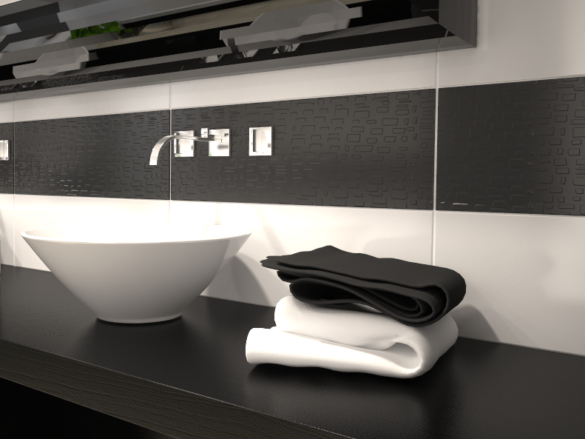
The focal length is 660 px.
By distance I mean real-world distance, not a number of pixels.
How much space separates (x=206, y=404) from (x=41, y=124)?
1.67m

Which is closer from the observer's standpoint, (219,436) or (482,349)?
(219,436)

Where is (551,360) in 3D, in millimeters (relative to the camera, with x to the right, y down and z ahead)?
(503, 275, 1300)

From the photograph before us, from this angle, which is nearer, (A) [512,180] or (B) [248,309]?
(A) [512,180]

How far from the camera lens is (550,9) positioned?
135 cm

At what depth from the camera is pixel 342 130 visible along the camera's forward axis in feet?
5.39

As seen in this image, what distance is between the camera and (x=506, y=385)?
1.14 meters

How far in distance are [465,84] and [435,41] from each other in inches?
4.9

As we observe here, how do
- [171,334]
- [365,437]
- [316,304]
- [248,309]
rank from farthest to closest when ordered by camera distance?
[248,309]
[171,334]
[316,304]
[365,437]

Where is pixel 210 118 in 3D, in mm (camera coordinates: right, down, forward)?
(-239, -293, 1895)

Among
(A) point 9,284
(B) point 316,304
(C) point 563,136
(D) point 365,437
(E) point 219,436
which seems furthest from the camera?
(A) point 9,284

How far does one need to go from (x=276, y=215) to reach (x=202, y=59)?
46 centimetres

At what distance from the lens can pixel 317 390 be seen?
1.09 m

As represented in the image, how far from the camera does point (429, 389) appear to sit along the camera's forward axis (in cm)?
111

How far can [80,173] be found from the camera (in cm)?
225

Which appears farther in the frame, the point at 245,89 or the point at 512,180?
the point at 245,89

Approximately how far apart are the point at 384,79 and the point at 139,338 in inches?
32.4

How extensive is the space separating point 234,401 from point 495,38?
3.07ft

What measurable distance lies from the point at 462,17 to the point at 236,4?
515mm

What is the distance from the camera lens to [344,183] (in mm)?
1644

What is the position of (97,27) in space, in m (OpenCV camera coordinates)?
(-0.55, -0.54, 1.81)

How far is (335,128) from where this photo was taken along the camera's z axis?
1653mm

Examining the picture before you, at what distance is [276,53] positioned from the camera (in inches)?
63.1
